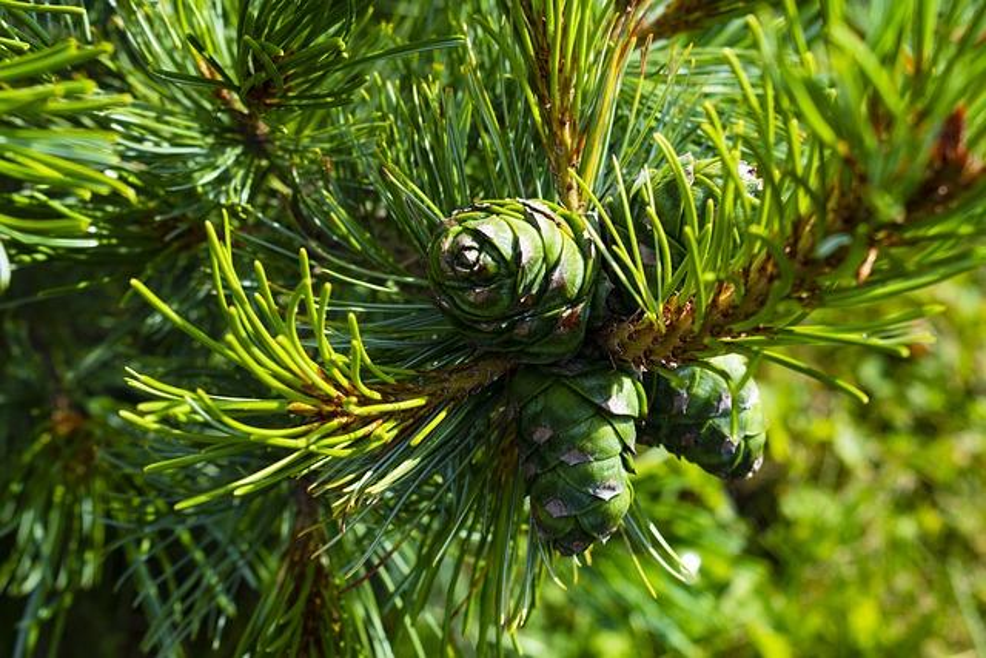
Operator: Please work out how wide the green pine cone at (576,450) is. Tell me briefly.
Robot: 1.4 in or so.
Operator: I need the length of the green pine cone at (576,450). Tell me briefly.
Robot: 2.4 in, roughly.
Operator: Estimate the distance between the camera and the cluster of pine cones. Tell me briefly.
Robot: 19.7 in, roughly.
